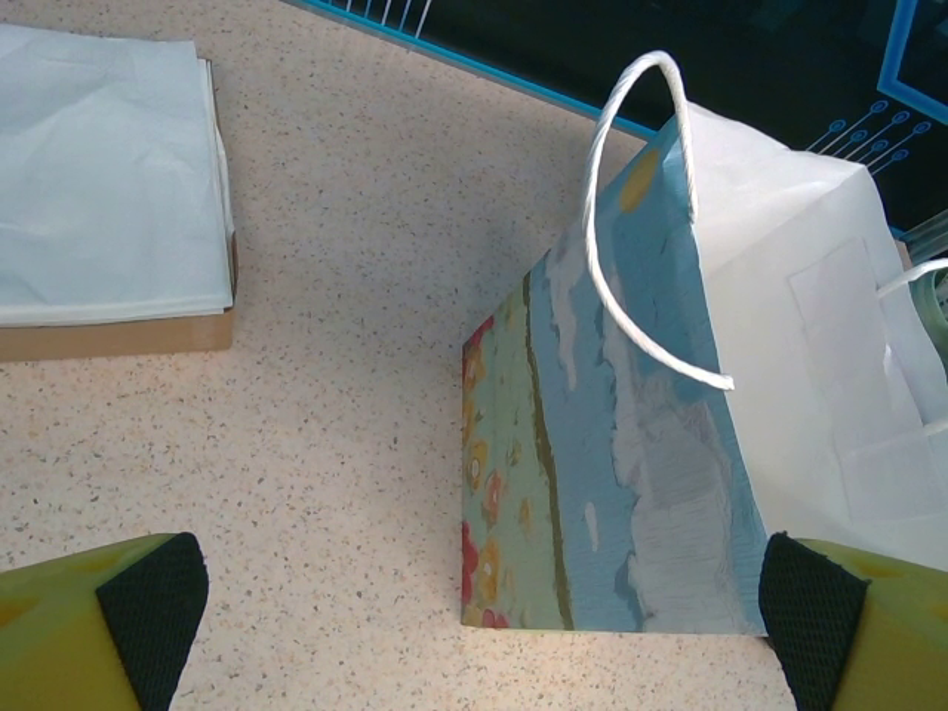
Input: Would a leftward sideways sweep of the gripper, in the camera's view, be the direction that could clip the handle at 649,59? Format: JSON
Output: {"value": "no"}
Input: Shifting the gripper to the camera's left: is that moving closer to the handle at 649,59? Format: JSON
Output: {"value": "no"}
